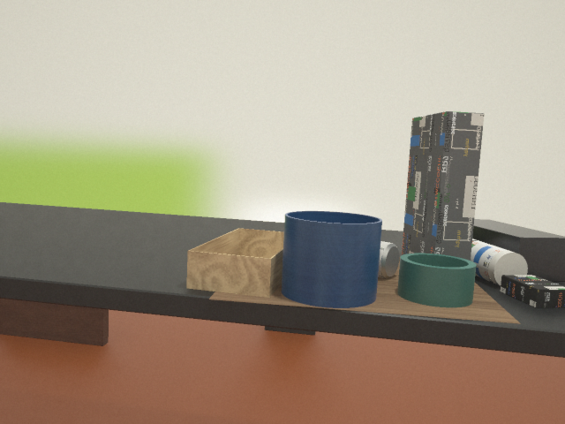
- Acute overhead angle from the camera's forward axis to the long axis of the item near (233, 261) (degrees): 12
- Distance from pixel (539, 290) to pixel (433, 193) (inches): 7.4
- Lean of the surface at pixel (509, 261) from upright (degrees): 0
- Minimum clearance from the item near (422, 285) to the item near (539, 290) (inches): 2.5
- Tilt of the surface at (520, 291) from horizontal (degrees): 90
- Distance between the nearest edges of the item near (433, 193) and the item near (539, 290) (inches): 1.7
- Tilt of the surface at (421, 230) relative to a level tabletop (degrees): 90
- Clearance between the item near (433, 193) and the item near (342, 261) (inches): 4.2
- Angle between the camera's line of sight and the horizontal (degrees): 7
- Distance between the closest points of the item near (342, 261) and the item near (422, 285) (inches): 1.3
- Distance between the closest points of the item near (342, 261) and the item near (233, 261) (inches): 0.2
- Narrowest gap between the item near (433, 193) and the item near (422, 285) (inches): 0.5
